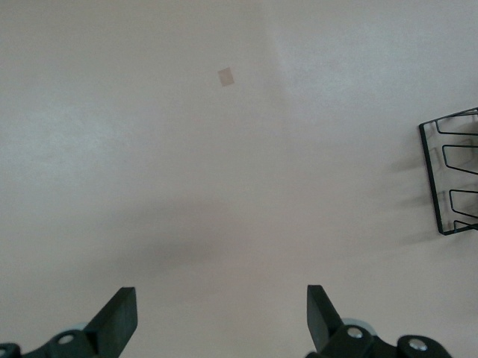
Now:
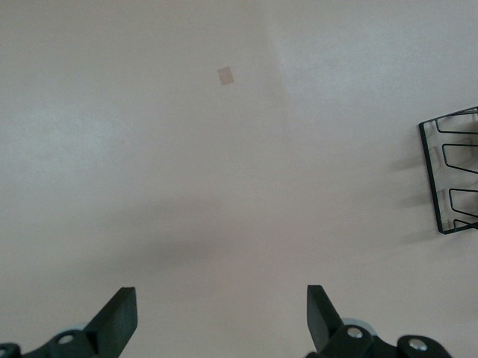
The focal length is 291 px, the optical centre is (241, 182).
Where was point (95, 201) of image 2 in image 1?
[95, 201]
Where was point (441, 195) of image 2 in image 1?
[442, 196]
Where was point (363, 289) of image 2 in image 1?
[363, 289]
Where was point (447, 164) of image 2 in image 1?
[447, 165]
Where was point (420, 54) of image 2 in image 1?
[420, 55]
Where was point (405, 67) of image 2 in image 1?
[406, 68]
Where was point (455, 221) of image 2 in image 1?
[455, 222]
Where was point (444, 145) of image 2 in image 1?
[444, 146]
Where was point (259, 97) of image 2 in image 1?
[259, 98]
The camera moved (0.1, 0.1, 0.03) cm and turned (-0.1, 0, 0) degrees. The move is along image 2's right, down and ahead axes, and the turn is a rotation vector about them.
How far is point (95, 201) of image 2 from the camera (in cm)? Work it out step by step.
Match in image 1: (95, 201)
Lens distortion: small
With the camera's turn undone = (95, 201) rotated by (0.1, 0, 0) degrees = (95, 200)
Shift in y = 200 - 201 = -1 px, too small to triangulate
Depth ~ 57.5 cm
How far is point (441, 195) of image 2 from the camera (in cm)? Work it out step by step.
Match in image 1: (442, 196)
Lens distortion: small
With the camera's turn undone = (442, 196) rotated by (0.1, 0, 0) degrees = (442, 195)
Shift in x = 442 - 441 = 1 px, too small to triangulate
Depth ~ 55.6 cm
